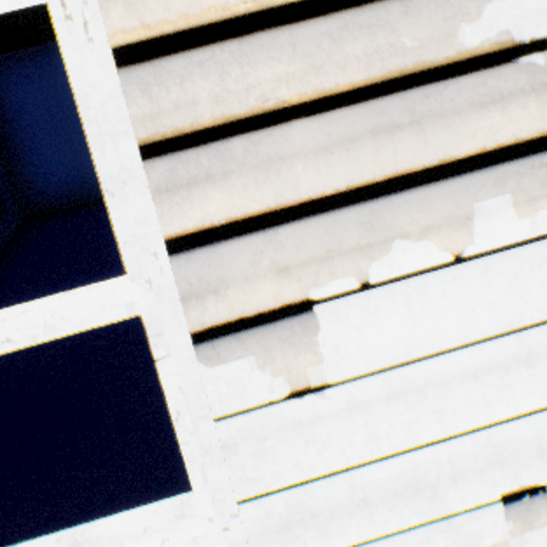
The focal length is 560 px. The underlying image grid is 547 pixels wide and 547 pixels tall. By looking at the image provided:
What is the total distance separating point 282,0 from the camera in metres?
1.15

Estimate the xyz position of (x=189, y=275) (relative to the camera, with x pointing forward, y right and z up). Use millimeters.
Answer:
(1328, -203, 3)

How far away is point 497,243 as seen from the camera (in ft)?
4.88

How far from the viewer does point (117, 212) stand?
4.02ft

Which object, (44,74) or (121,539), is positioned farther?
(44,74)

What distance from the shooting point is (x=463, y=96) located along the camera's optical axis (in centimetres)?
133

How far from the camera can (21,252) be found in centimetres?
844

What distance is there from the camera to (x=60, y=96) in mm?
10006

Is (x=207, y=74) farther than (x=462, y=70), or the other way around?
(x=462, y=70)

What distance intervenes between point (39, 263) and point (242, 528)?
7.03 metres

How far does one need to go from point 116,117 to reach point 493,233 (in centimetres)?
96

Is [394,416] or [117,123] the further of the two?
[394,416]

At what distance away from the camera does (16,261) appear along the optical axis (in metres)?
8.07

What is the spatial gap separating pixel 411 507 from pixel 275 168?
3.29 feet

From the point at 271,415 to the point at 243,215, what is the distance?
0.52m

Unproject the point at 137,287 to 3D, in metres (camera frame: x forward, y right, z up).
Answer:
(1.30, -0.32, -0.03)

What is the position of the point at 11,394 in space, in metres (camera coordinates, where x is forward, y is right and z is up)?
(4.63, -2.18, -0.97)

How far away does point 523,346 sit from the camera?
161 cm

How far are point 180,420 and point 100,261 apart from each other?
20.1 ft

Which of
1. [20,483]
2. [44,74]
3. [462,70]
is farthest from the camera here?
[44,74]

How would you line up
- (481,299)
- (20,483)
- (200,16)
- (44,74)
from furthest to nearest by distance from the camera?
(44,74) → (20,483) → (481,299) → (200,16)

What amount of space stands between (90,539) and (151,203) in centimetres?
110

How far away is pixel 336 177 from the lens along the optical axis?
1.33m
